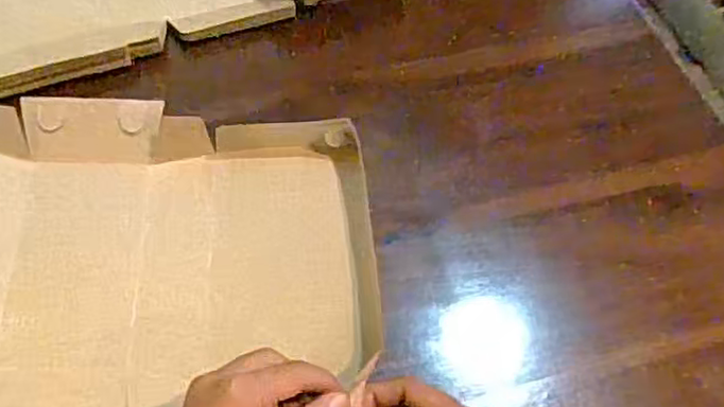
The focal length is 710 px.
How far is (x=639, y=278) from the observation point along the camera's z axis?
1.638ft

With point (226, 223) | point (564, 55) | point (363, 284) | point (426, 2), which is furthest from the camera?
point (426, 2)

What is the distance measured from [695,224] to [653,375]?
0.104 meters

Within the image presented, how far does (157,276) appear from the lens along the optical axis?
0.498m

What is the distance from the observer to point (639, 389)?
1.604 ft

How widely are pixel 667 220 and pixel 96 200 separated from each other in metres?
0.405

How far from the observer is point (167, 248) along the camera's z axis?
0.508 meters

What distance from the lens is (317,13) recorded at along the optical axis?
0.604m

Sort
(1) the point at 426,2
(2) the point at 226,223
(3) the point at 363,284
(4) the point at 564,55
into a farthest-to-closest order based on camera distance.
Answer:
(1) the point at 426,2 > (4) the point at 564,55 > (2) the point at 226,223 > (3) the point at 363,284

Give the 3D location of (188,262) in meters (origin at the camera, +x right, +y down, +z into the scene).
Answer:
(-0.126, 0.043, 0.504)

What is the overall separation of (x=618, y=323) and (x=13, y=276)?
42.6 cm

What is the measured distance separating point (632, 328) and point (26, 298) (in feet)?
1.380

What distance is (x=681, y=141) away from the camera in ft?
1.619

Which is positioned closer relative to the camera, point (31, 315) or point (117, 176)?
point (31, 315)

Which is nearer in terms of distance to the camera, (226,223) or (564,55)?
(226,223)

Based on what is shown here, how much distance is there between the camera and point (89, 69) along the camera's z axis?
553 mm

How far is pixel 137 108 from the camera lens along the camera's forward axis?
0.529 metres

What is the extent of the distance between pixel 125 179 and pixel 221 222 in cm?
8.3

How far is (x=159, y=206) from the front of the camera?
523mm

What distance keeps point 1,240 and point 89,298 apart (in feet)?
0.257

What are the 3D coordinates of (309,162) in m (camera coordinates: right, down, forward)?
(-0.040, -0.030, 0.525)

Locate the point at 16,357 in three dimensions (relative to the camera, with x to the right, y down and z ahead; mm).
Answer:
(-230, 103, 452)

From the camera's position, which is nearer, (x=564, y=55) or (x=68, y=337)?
(x=68, y=337)
